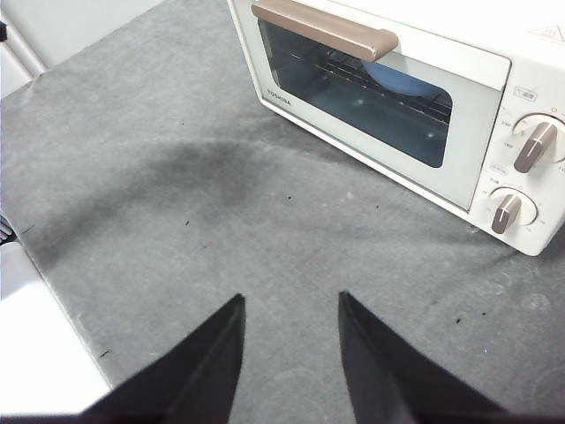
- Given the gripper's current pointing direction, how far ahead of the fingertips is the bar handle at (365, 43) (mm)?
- 199 mm.
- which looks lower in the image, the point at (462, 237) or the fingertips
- The fingertips.
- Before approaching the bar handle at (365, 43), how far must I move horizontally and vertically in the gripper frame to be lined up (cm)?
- Right by 5.3 cm and up by 8.0 cm.
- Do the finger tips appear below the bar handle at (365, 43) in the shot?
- Yes.
